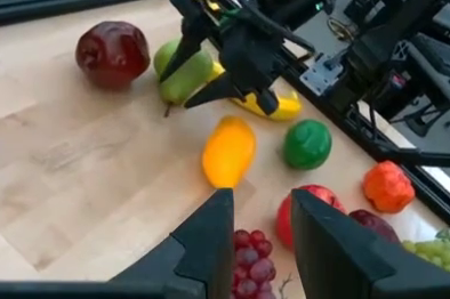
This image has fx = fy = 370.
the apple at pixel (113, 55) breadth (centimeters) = 7.9
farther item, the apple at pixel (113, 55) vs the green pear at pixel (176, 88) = green pear
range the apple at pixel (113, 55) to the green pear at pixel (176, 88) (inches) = 3.7
